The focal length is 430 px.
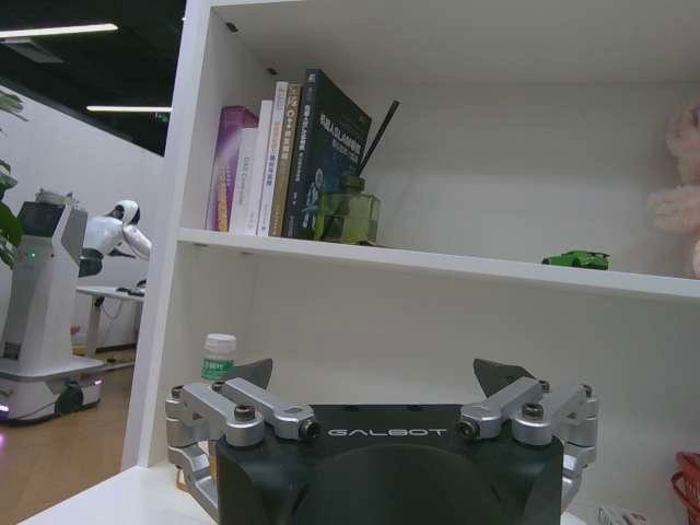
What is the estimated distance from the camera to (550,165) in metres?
0.708

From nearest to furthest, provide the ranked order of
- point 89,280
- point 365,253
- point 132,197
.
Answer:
point 365,253 < point 89,280 < point 132,197

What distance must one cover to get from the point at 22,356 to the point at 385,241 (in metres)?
2.586

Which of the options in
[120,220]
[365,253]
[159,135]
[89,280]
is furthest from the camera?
[159,135]

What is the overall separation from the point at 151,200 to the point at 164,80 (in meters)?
3.023

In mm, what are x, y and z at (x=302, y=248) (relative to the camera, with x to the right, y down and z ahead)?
(-63, -26, 561)

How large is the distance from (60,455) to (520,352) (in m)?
2.380

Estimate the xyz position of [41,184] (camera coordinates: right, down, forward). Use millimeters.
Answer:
(-2649, -725, 3656)

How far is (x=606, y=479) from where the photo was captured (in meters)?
0.656

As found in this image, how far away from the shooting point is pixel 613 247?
2.210 feet

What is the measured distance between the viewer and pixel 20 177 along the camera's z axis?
11.400 ft

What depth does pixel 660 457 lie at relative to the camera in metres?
0.639

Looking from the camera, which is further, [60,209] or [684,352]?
[60,209]

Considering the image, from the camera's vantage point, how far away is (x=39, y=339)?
8.031ft

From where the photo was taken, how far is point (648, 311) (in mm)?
654

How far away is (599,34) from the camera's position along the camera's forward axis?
57.0 centimetres

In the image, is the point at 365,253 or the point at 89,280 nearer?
the point at 365,253

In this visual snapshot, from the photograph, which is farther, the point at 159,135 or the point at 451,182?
the point at 159,135

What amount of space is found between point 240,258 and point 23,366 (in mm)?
2392

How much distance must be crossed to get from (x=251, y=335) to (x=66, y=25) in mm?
5933

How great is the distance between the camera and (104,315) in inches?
159.76

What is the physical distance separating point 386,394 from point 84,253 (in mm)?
2709

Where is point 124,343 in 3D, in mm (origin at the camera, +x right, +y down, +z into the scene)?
(-2340, 776, 4424)
